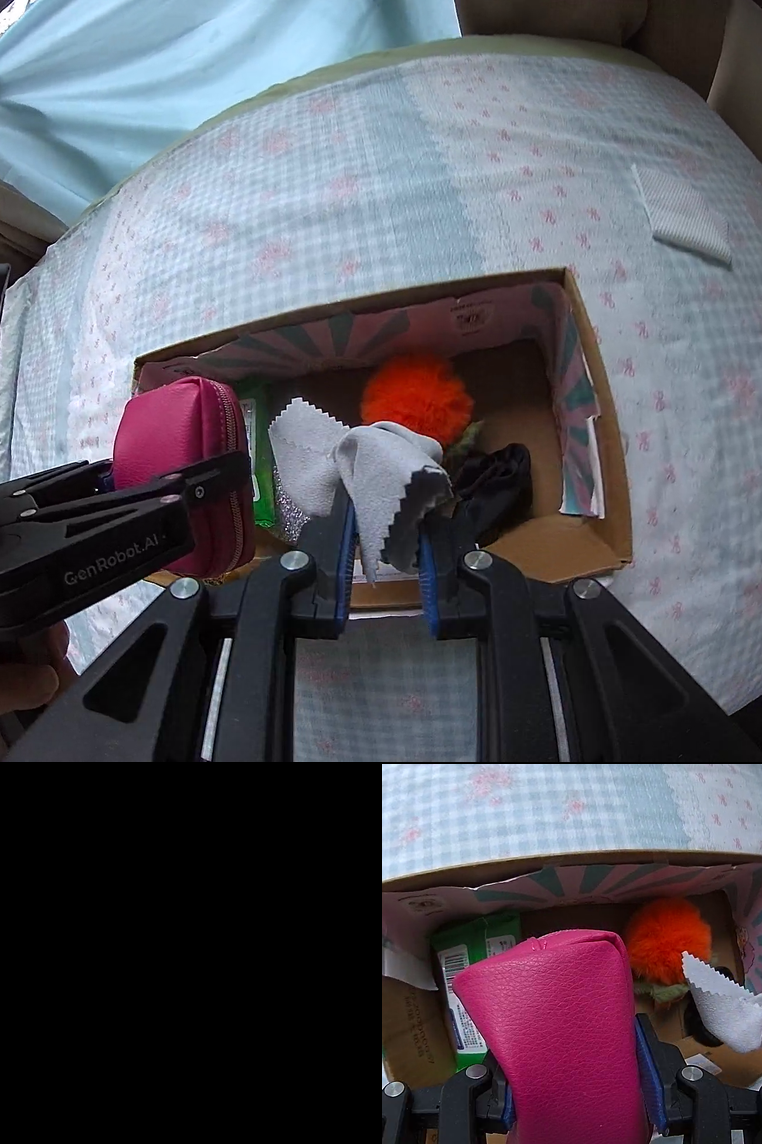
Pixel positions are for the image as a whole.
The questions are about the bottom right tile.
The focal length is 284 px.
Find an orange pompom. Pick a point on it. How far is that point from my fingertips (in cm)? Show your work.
Where the fingertips would meet: at (585, 1022), depth ~ 13.1 cm
Orange pompom: at (670, 943), depth ~ 20.3 cm
Ahead = object depth - fingertip depth = 20.3 - 13.1 = 7.2 cm
Right of the fingertips ~ 6.2 cm
Down from the fingertips ~ -3.8 cm
Straight-line distance = sqrt(ahead**2 + right**2 + down**2) = sqrt(7.2**2 + 6.2**2 + (-3.8)**2) = 10.2 cm
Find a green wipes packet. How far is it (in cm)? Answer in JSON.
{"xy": [474, 950], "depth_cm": 18.7}
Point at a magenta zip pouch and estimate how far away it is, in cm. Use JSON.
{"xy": [559, 1053], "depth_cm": 8.4}
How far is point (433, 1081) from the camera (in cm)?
15.6
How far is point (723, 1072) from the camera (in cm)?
18.0
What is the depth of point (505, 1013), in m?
0.08
